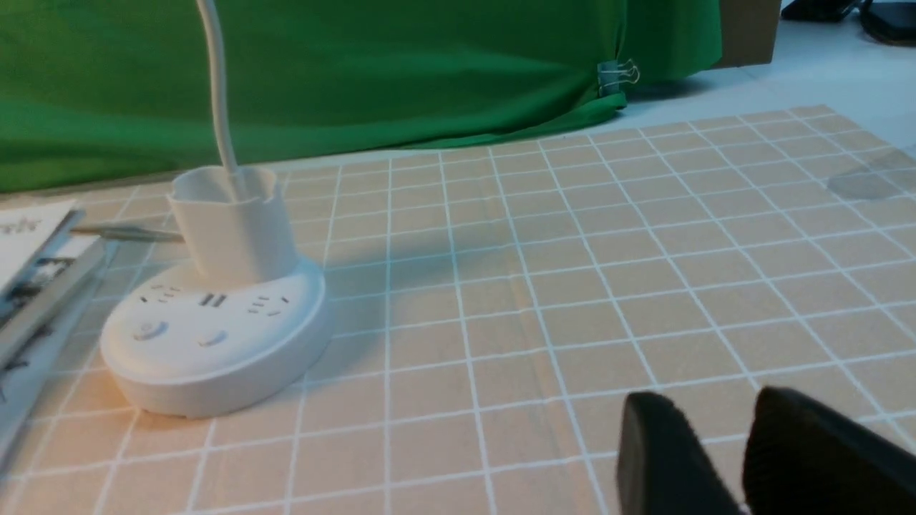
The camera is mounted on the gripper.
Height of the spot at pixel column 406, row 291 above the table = 0.0 cm
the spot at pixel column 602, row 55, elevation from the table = 5.7 cm
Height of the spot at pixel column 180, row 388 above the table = 2.4 cm
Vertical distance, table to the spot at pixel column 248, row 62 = 9.0 cm
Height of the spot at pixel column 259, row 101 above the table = 5.5 cm
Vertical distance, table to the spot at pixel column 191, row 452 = 0.0 cm
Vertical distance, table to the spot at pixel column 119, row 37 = 12.6 cm
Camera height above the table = 25.2 cm
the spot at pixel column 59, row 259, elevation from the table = 3.4 cm
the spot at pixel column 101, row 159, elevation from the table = 2.9 cm
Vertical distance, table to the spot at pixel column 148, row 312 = 3.0 cm
